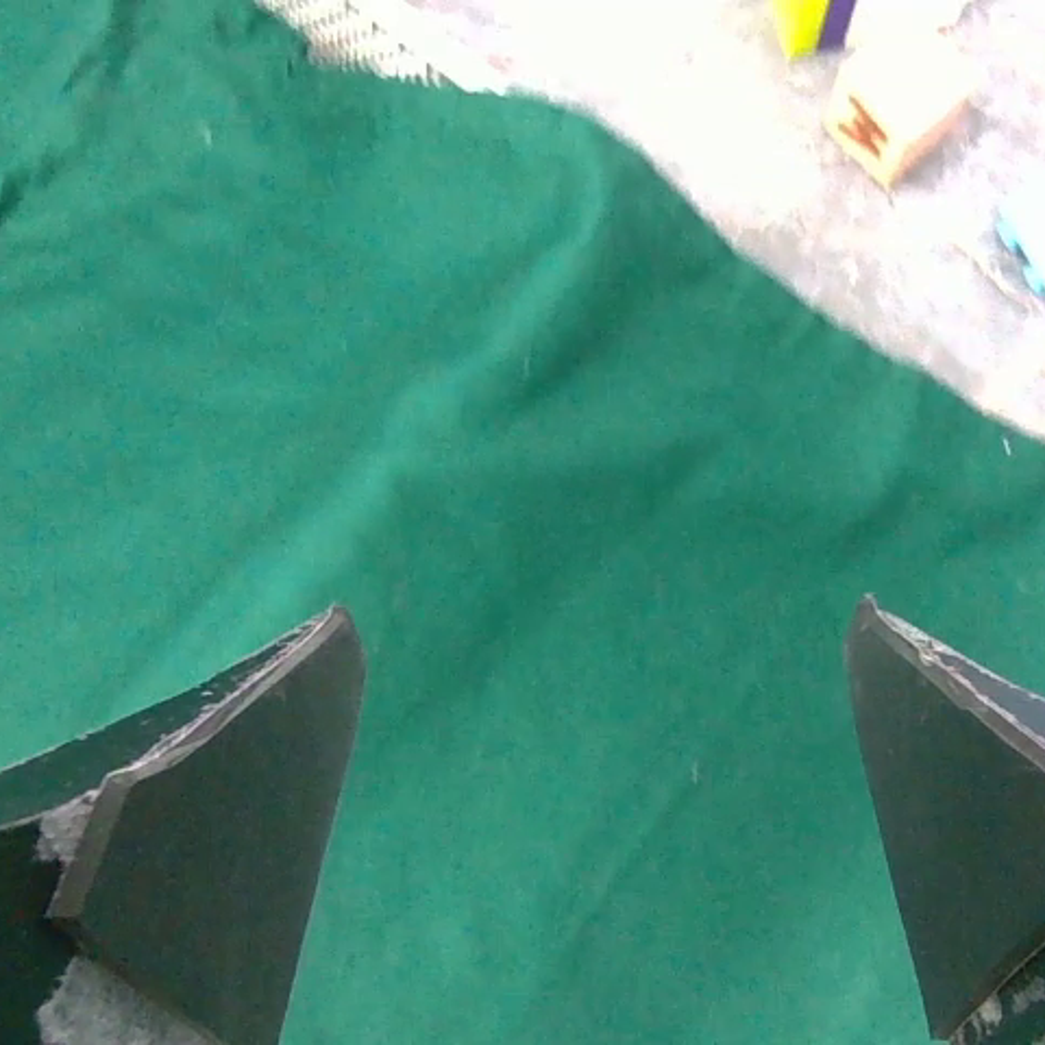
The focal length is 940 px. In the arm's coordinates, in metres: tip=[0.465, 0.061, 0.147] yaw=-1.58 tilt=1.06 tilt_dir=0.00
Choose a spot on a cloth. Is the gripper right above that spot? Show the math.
Cloth: at (210, 336)
Where the gripper would land: (608, 656)
Gap right in the picture ≈ -0.116 m
Gap up in the picture ≈ 0.092 m
Picture right, in the arm's axes = (cos(yaw), sin(yaw)) = (cos(-1.58), sin(-1.58)) = (-0.009, -1.000)
Picture up, in the arm's axes = (-sin(yaw), cos(yaw)) = (1.000, -0.009)
Move = gap right * picture right + gap up * picture up = -0.116 * (-0.009, -1.000) + 0.092 * (1.000, -0.009) = (0.093, 0.115) m
Target = tip + move = (0.465, 0.061) + (0.093, 0.115) = (0.558, 0.176) m
Length of the move = sqrt(0.093^2 + 0.115^2) = 0.148 m
Lined up (within 0.02 m)? 0.148 >= 0.02, so no
